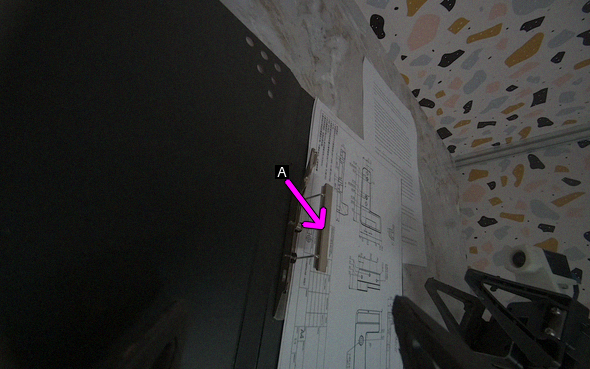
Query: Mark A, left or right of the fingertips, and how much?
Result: Right 2.7 centimeters.
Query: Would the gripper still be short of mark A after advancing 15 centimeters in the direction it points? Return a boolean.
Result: False
